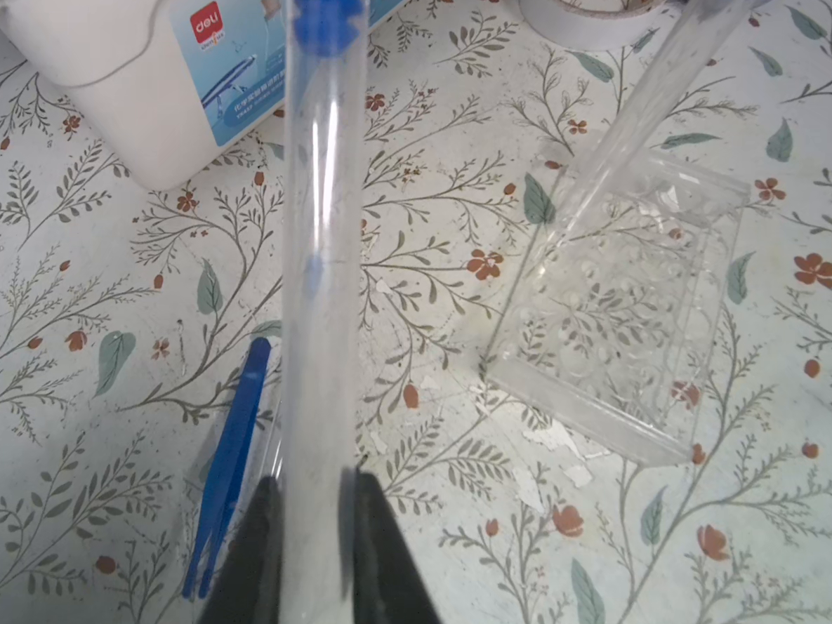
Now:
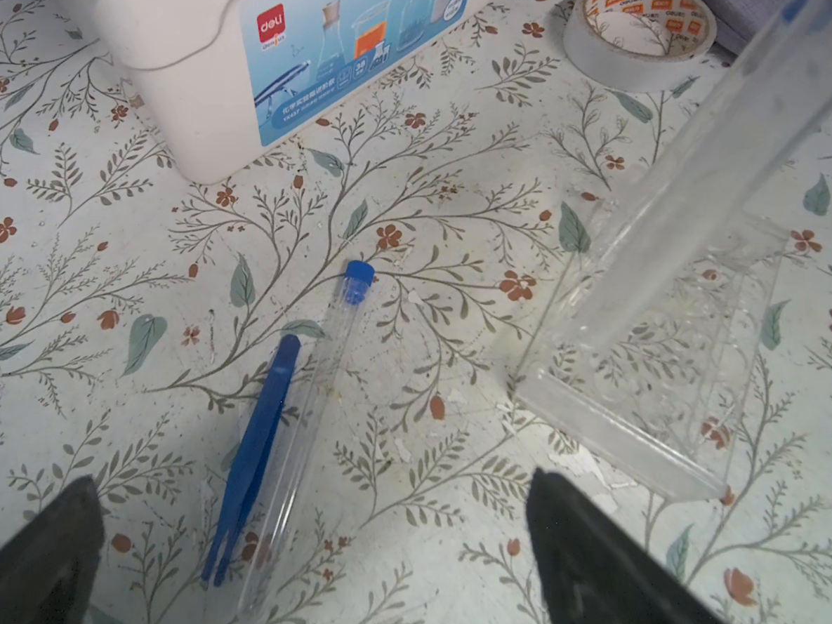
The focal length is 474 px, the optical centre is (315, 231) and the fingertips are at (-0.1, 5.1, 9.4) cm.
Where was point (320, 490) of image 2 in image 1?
[297, 492]
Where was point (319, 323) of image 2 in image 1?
[288, 323]
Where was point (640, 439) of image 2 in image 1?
[608, 413]
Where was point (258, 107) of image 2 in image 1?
[206, 108]
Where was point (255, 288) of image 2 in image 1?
[223, 293]
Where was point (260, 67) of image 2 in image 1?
[201, 68]
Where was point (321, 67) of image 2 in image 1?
[270, 59]
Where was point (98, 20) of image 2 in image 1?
[17, 42]
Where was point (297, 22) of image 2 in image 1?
[234, 18]
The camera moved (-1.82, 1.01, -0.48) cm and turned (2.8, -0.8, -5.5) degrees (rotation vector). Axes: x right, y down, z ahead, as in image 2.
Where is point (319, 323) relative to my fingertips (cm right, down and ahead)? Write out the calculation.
Same point in image 1: (288, 323)
Lens distortion: small
Without the rotation = (288, 323) rotated by (-2.8, 0.8, 5.5) degrees = (284, 344)
Disparity in x = 284 - 319 = -35 px
Pixels from centre = 284 - 315 = -31 px
Depth = (focal length · move right - pixels from centre · move ahead) / disparity = (474 · (-1.82) - (-31) · (-0.48)) / (-35) = (-862.68 - 14.88) / (-35) = -877.56 / (-35) = 25.1 cm
Right of the camera ≈ 0.2 cm
Down from the camera ≈ 4.6 cm
From the fingertips = (right, down, depth) - fingertips = (0.2, 4.6, 25.1) - (-0.1, 5.1, 9.4) = (0.3, -0.5, 15.7) cm
Is that point where the fingertips would close? no
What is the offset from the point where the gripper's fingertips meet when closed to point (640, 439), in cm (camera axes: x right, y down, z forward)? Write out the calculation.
Same point in image 1: (608, 413)
Lens distortion: small
Without the rotation = (608, 413) rotated by (-2.8, 0.8, 5.5) degrees = (603, 470)
Disparity in x = 603 - 640 = -37 px
Pixels from centre = 603 - 315 = 288 px
Depth = (focal length · move right - pixels from centre · move ahead) / disparity = (474 · (-1.82) - 288 · (-0.48)) / (-37) = (-862.68 - (-138.24)) / (-37) = -724.44 / (-37) = 19.6 cm
Right of the camera ≈ 13.5 cm
Down from the camera ≈ 8.1 cm
From the fingertips = (right, down, depth) - fingertips = (13.5, 8.1, 19.6) - (-0.1, 5.1, 9.4) = (13.6, 3.0, 10.2) cm
Is that point where the fingertips would close? no
